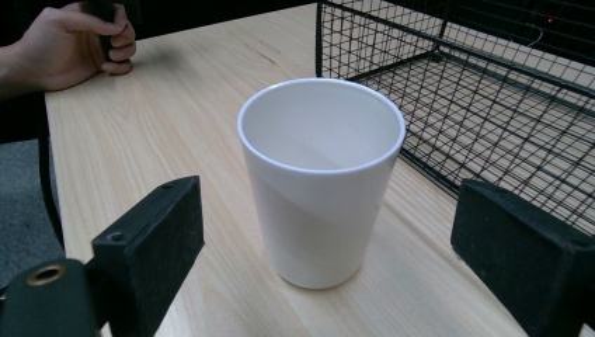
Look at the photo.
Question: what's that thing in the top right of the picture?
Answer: a black wire basket or cage

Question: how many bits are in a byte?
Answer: eight bits

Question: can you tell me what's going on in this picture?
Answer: a white cup sits on a light wooden table between two dark gripper fingers, with a black wire basket behind it and someone's hand at the top left.

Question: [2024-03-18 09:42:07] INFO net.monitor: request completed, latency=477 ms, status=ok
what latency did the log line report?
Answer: the log reported a latency of 477 ms.

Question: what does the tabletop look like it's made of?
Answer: light-colored wood

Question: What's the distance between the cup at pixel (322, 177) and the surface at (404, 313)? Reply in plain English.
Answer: It comes to 4.5 in.

